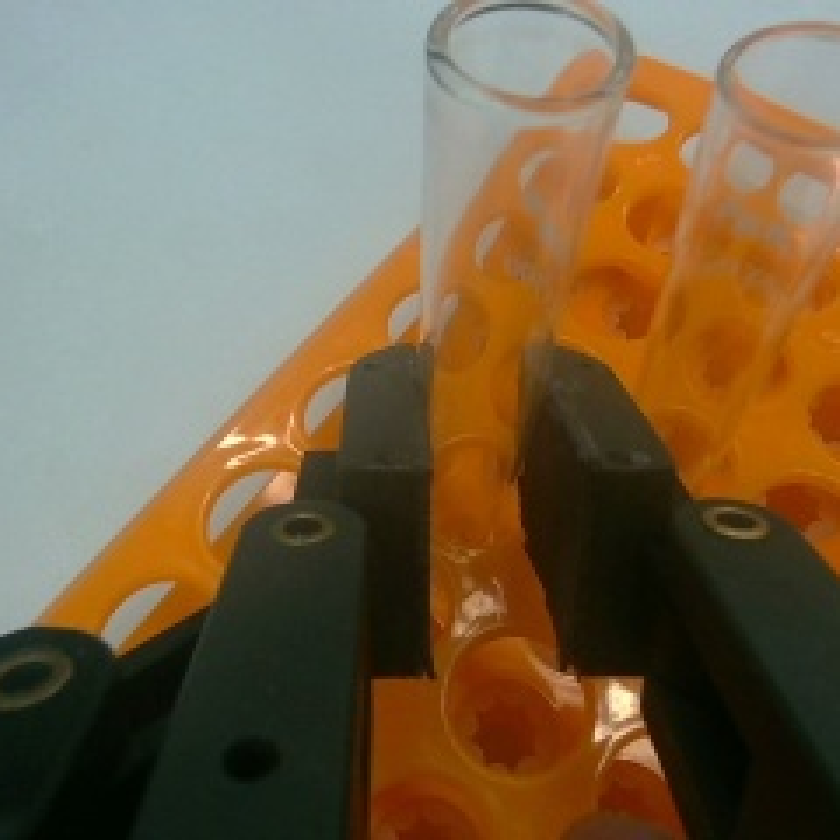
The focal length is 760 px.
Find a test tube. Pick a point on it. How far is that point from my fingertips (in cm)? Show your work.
Where the fingertips would meet: pixel (479, 464), depth ~ 11.2 cm
Test tube: pixel (810, 183), depth ~ 6.4 cm
Ahead = object depth - fingertip depth = 6.4 - 11.2 = -4.8 cm
Right of the fingertips ~ 2.4 cm
Down from the fingertips ~ -2.6 cm
Distance = sqrt(ahead**2 + right**2 + down**2) = sqrt((-4.8)**2 + 2.4**2 + (-2.6)**2) = 6.0 cm
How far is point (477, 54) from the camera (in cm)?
6.8
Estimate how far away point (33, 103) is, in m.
0.245
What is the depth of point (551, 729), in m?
0.099
